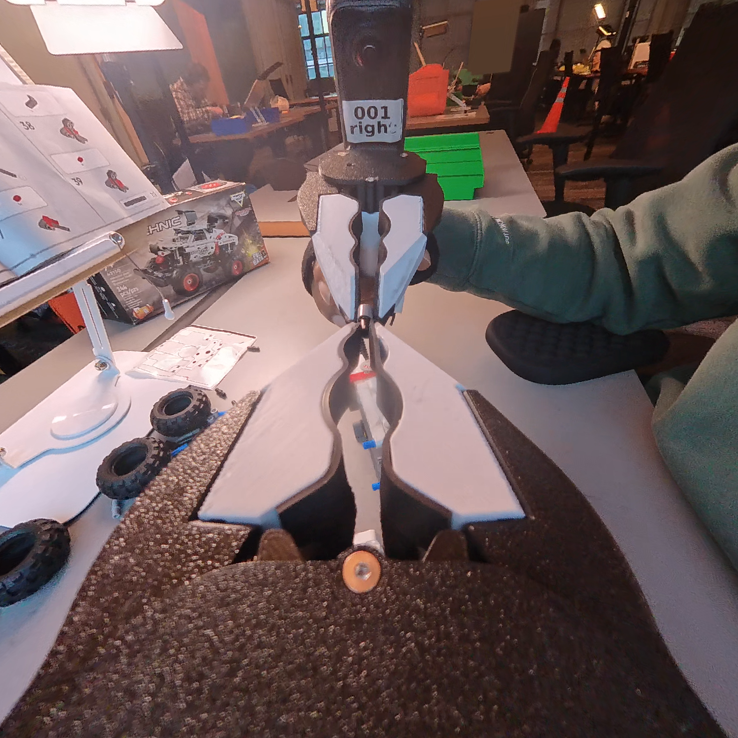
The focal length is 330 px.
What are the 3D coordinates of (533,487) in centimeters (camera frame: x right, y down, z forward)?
(3.5, 2.5, 7.0)

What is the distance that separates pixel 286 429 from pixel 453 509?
0.143ft

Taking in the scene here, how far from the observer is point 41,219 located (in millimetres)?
271

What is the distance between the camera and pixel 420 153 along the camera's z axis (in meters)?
0.679

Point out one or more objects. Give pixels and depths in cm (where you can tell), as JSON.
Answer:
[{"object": "table", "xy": [595, 453], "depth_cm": 28.3}, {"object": "short dark peg", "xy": [364, 317]}]

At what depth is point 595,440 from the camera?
0.292 metres

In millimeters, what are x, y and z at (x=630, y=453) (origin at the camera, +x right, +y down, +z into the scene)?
(221, 70, 279)

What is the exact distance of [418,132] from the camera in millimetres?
2460

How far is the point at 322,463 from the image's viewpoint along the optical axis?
0.075 m

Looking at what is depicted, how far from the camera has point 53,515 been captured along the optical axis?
0.286 metres

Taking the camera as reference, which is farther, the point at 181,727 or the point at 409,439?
the point at 409,439

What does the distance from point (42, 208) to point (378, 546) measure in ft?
1.257

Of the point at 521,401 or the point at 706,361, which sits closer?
the point at 706,361

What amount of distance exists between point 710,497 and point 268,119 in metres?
4.053

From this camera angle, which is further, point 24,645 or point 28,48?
point 28,48

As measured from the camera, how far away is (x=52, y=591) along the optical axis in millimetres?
244

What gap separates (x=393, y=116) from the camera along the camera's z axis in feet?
0.701

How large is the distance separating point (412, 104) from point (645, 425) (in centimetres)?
316.3
